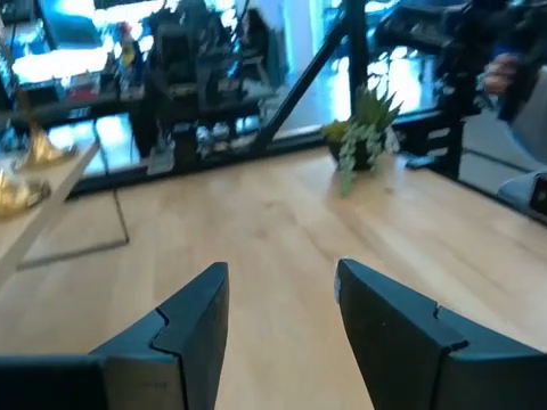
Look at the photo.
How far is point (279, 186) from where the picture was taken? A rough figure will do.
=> Close to 62 cm.
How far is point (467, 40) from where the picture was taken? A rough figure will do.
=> Close to 85 cm.
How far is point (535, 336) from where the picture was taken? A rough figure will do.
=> Close to 29 cm.
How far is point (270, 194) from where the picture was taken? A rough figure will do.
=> Close to 60 cm.
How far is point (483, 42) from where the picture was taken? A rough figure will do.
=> Close to 83 cm.
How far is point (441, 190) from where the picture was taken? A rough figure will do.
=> Close to 53 cm.
